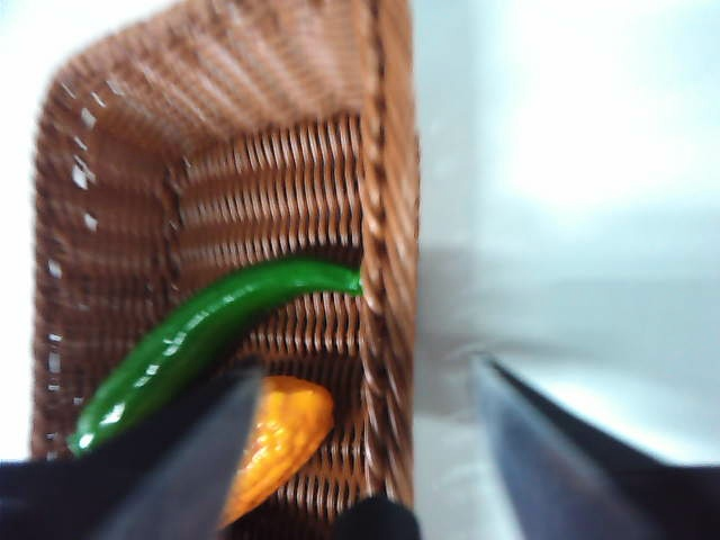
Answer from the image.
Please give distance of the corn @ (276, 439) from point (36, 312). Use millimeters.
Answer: 205 millimeters.
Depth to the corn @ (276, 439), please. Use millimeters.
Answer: 87 millimeters.
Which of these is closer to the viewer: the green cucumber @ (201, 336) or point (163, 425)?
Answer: Point (163, 425).
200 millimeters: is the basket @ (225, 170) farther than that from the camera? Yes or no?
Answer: Yes.
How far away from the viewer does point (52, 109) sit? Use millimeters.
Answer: 243 millimeters.
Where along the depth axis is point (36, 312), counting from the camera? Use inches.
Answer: 9.3 inches.
